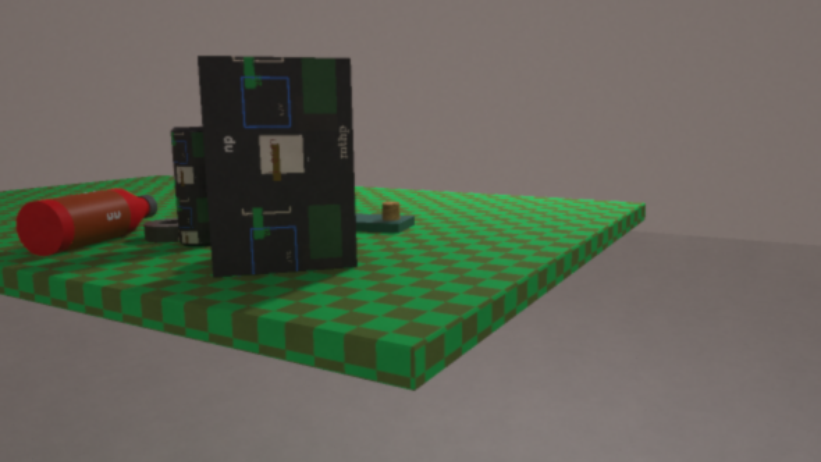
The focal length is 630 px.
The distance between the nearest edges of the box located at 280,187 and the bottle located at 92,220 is 0.181 m.
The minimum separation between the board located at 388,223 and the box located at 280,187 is 0.137 m.
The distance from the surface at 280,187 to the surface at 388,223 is 0.224 m.
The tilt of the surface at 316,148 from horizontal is 90°.
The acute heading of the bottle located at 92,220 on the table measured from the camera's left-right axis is 74°.
